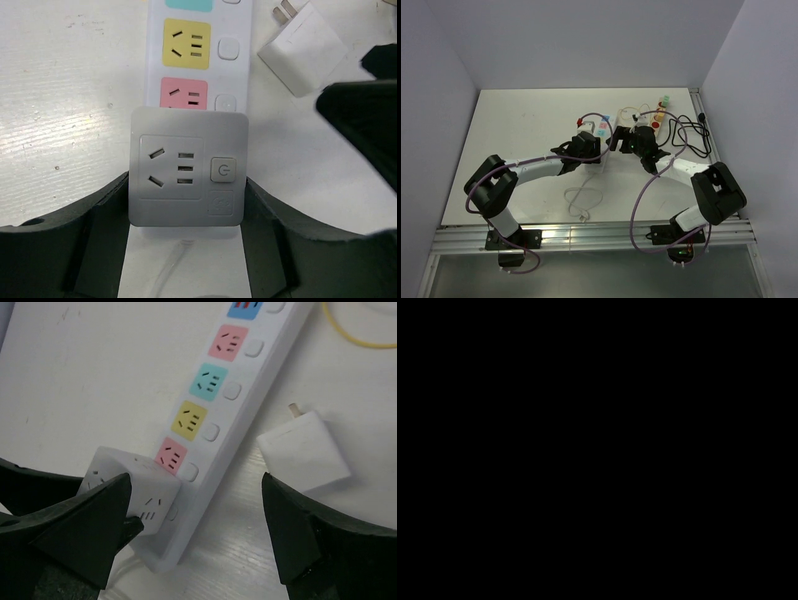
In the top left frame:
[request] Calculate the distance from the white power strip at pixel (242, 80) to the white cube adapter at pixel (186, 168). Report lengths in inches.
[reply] 3.9 inches
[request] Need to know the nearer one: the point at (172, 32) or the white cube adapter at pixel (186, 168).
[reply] the white cube adapter at pixel (186, 168)
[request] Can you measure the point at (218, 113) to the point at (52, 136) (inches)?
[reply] 5.4 inches
